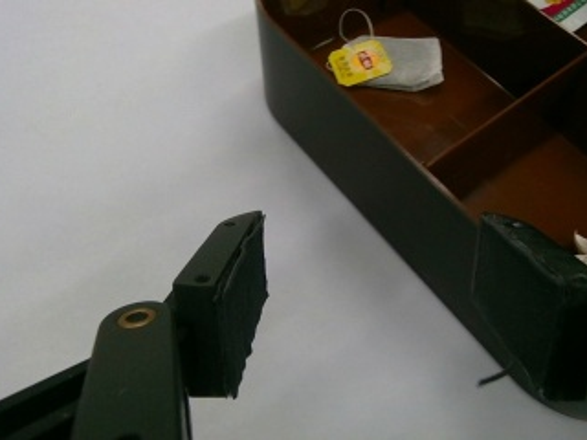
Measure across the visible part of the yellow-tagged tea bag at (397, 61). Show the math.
Actual size: about 6.0 cm
Edges: (345, 46), (443, 75)
Apparent size = sqrt((443 - 345)^2 + (75 - 46)^2) = 102 px
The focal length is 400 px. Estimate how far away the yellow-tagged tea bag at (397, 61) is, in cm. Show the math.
Distance from the camera = focal length * actual size / apparent size = 400 * 6.0 / 102 = 23.5 cm
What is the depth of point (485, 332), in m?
0.163
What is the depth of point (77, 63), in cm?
22.3
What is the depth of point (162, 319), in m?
0.064
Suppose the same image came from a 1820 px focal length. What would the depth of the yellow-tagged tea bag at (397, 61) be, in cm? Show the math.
Distance from the camera = focal length * actual size / apparent size = 1820 * 6.0 / 102 = 107.1 cm
